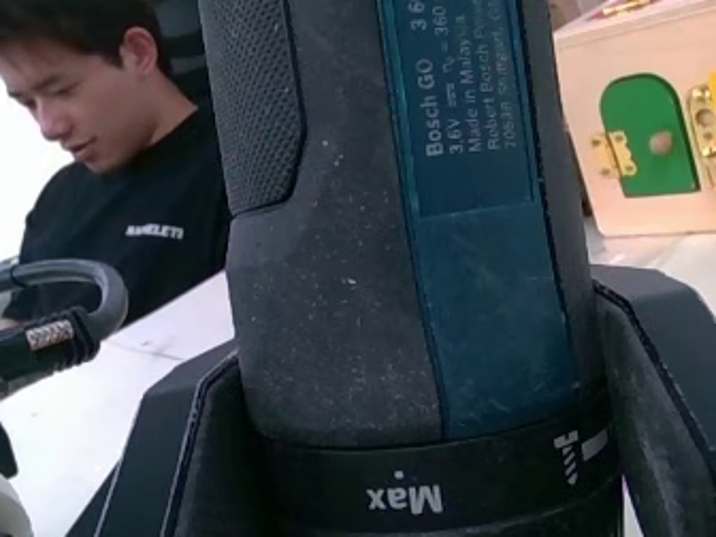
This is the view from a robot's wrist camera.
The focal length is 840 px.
(1) Which is at a greater distance from the camera, pixel (x=273, y=354) or pixel (x=693, y=246)? Tell me briefly.
Solution: That would be pixel (x=693, y=246).
(2) From this vantage point, how far off is pixel (x=252, y=173)? Tell me briefly.
Solution: 7.8 cm, roughly.
(3) Does the camera see pixel (x=708, y=141) at a greater distance than pixel (x=86, y=171)? Write 1 for yes and 0 for no.
Solution: 0
(4) is pixel (x=267, y=43) closer than 3 cm to the camera
Write 1 for yes and 0 for no.
Solution: 0
(5) does the camera sit more than 4 cm from pixel (x=563, y=378)
Write 1 for yes and 0 for no.
Solution: 1
